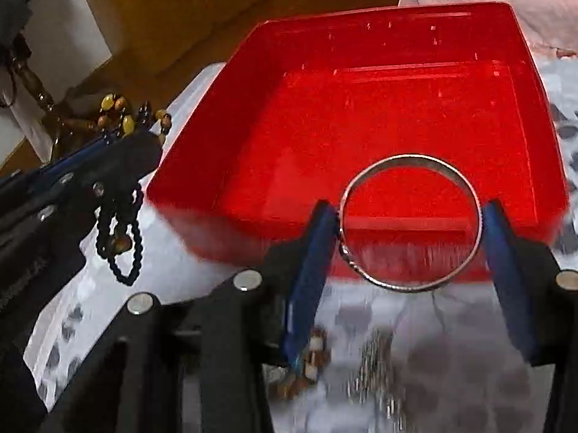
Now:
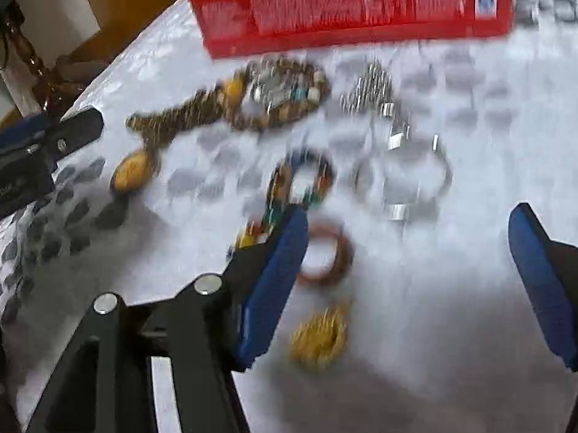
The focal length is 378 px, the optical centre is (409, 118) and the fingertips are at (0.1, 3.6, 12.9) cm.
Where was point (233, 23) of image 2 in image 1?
[215, 243]
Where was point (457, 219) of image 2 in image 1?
out of view
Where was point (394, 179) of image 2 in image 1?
out of view
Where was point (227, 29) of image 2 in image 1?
[209, 245]
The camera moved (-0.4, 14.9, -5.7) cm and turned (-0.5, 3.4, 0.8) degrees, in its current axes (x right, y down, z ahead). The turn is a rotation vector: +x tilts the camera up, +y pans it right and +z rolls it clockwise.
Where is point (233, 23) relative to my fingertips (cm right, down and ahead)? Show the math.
In image 1: (215, 243)
Lens distortion: too large to triangulate
Depth ≈ 25.4 cm
Right of the camera ≈ -13.1 cm
Down from the camera ≈ -7.1 cm
Offset = (right, down, depth) − fingertips = (-13.1, -7.1, 25.4) − (0.1, 3.6, 12.9) = (-13.2, -10.7, 12.5) cm
If I closed now, would that point be between the fingertips? no
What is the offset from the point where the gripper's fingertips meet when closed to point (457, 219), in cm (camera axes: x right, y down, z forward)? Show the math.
In image 1: out of view, so can't triangulate
Depth ≈ 15.8 cm
Right of the camera ≈ 2.1 cm
Down from the camera ≈ 4.4 cm
Offset = (right, down, depth) − fingertips = (2.1, 4.4, 15.8) − (0.1, 3.6, 12.9) = (2.0, 0.8, 2.9) cm
If I closed now, would that point be between the fingertips? no
